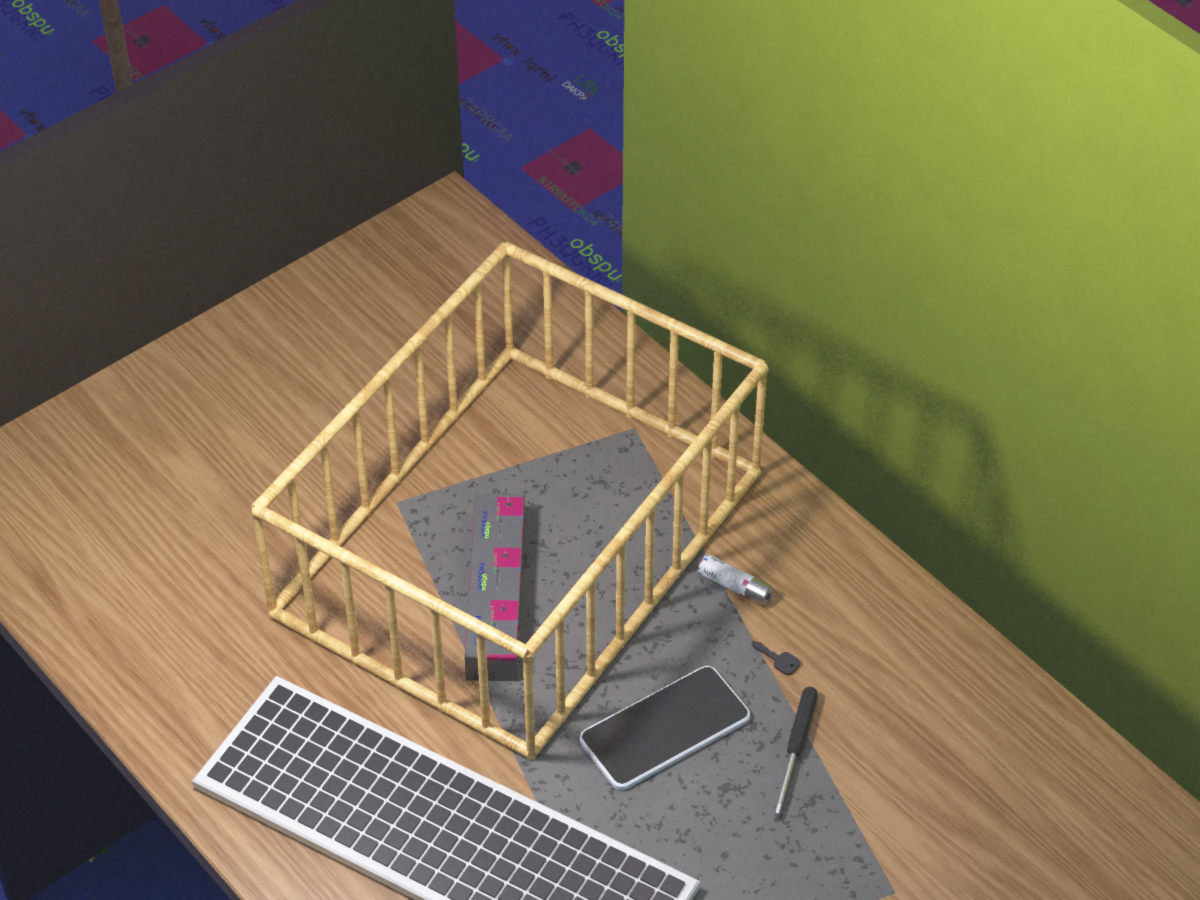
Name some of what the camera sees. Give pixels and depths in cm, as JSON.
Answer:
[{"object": "phone", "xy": [664, 727], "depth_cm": 229.7}, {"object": "screwdriver", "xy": [798, 737], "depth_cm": 228.3}]

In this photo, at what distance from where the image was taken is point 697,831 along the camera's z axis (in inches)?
88.01

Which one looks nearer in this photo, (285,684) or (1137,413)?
(285,684)

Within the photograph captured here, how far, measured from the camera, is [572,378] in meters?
2.564

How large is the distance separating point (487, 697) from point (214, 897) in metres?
0.944

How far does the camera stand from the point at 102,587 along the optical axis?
7.908ft

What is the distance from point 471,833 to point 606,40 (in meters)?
2.118

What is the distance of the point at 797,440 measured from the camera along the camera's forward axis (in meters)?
3.024

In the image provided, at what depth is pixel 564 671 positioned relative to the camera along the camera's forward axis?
7.399ft

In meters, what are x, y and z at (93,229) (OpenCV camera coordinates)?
(-0.483, -0.210, 2.462)

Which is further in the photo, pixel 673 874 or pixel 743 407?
pixel 743 407

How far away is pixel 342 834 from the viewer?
2.214m

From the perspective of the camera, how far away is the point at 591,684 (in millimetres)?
2326

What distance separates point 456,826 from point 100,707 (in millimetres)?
354

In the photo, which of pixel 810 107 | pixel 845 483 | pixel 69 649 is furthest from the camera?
pixel 845 483

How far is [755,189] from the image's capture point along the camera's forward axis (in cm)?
281.8

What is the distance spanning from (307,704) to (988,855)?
24.14 inches

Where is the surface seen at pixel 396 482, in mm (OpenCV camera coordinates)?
(-196, 31, 2482)
